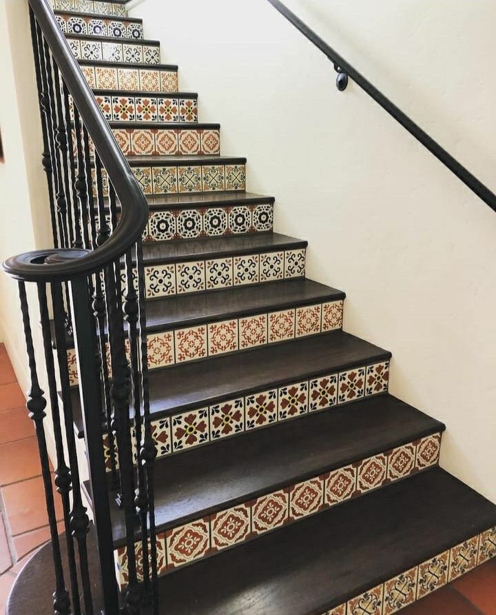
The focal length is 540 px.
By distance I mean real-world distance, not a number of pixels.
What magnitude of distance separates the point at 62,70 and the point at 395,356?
1.62 meters

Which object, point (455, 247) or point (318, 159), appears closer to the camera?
point (455, 247)

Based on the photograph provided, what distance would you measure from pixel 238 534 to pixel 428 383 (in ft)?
3.09

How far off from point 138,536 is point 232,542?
13.3 inches

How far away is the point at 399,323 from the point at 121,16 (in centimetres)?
330

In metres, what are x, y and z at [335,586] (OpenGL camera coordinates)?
(0.25, -0.81, -1.57)

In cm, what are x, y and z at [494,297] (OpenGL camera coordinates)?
(82, 3, -179)

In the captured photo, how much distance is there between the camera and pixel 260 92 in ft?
9.31

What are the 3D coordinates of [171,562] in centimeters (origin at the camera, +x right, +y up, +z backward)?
(-23, -77, -162)

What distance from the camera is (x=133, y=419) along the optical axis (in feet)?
5.85

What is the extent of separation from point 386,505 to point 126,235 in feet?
4.55

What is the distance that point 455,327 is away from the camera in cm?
196

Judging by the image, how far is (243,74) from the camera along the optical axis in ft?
9.68

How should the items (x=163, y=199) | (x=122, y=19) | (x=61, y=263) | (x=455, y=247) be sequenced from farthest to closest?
1. (x=122, y=19)
2. (x=163, y=199)
3. (x=455, y=247)
4. (x=61, y=263)

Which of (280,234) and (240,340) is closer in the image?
(240,340)

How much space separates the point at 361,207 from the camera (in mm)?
2295

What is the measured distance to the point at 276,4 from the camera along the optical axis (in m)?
2.32

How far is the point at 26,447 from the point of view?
2.79m

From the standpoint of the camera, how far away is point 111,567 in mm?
1336

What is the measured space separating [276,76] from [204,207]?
752 millimetres

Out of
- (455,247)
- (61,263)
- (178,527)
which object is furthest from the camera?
(455,247)

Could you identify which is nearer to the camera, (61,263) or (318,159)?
(61,263)

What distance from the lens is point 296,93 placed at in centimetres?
256
